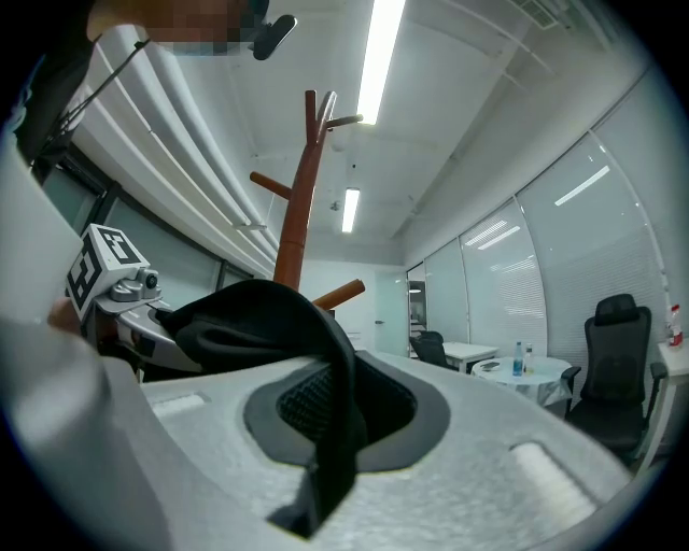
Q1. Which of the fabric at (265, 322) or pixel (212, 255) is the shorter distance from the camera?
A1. the fabric at (265, 322)

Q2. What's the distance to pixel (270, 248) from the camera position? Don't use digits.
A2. eight feet

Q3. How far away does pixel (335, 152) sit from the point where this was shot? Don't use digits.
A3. seven feet

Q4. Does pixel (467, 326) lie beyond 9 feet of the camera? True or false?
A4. false

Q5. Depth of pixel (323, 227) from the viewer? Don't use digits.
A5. fourteen feet

